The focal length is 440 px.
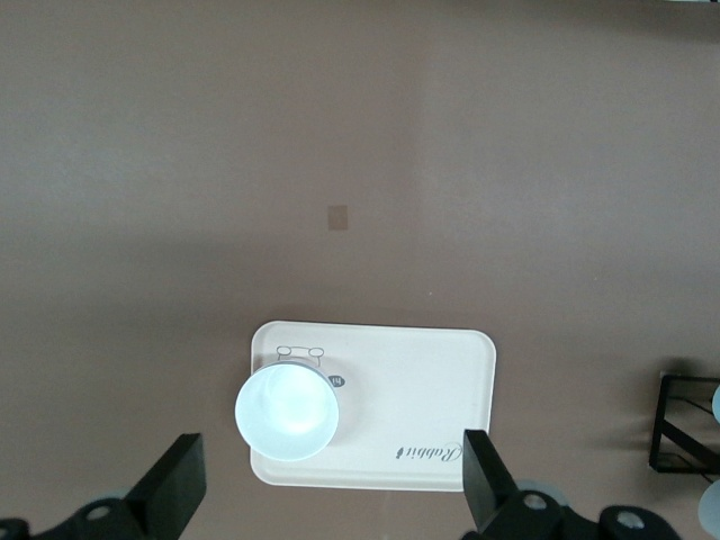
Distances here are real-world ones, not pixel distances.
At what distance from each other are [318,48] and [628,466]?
66.1 centimetres

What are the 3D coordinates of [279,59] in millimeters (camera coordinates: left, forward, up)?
(97, 501, 249)

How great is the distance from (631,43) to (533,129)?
14.7 centimetres

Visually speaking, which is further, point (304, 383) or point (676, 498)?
point (676, 498)

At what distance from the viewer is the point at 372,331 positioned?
0.547 m

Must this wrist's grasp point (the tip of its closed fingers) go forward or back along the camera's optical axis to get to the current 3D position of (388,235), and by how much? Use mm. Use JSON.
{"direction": "forward", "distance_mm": 367}

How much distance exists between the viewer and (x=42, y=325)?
543 mm

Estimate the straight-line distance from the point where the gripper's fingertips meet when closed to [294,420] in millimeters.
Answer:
407

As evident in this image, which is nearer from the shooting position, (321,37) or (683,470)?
(321,37)

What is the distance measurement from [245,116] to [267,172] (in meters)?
0.069

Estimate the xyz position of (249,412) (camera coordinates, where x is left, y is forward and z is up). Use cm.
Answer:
(13.6, 51.8, -16.4)

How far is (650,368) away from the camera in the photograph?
0.558 meters

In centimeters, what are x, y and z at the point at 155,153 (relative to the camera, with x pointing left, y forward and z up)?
(24.7, 51.5, 14.4)

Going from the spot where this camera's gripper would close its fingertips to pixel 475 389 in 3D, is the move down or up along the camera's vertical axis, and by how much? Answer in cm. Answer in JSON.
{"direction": "down", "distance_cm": 8.5}

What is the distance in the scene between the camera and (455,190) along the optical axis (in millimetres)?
524

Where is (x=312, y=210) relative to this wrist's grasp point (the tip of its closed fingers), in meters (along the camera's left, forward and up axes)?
(0.052, 0.362, 0.139)

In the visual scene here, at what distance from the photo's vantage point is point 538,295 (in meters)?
0.543

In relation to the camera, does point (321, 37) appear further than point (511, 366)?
No

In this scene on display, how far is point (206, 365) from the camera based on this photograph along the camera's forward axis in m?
0.552

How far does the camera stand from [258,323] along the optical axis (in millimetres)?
545

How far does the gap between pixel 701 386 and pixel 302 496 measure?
54.3cm

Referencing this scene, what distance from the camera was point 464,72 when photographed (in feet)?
1.655

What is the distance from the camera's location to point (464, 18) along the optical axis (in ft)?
1.628

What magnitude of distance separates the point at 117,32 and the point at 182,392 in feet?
1.431

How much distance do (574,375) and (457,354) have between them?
0.156 m
